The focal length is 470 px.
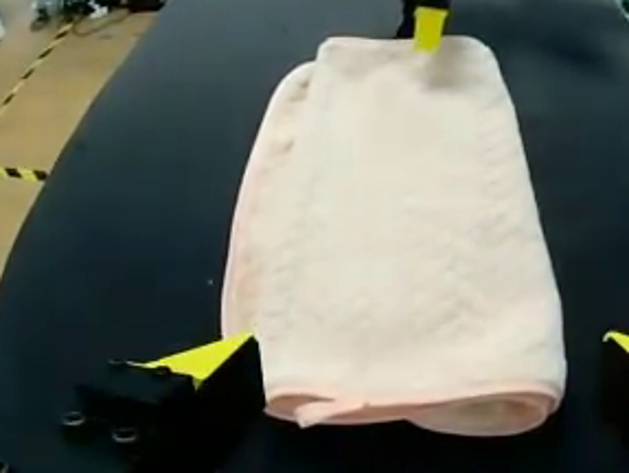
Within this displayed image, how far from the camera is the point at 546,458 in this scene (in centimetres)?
23.2

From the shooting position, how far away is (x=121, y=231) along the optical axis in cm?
35.2

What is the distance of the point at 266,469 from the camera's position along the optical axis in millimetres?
250

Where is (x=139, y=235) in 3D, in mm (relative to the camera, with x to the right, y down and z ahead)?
(-139, 3, 348)

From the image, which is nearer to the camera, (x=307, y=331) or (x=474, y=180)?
(x=307, y=331)

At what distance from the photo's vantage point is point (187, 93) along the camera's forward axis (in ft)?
1.458

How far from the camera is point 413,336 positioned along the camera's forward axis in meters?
0.247

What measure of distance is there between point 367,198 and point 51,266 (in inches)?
10.22

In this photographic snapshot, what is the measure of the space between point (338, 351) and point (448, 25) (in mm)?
423

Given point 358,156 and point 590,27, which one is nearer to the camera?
point 358,156

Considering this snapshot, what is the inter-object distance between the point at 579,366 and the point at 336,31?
42.5 cm

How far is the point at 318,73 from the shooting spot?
39.9 centimetres

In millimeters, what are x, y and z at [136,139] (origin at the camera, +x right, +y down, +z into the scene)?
(-171, -84, 411)

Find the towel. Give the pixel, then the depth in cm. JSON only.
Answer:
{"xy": [395, 215], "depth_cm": 30.2}

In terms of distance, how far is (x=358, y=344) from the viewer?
25.0 centimetres

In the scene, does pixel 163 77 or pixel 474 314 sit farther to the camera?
pixel 163 77

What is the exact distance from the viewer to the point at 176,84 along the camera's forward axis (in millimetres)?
454

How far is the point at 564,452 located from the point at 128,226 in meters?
0.346
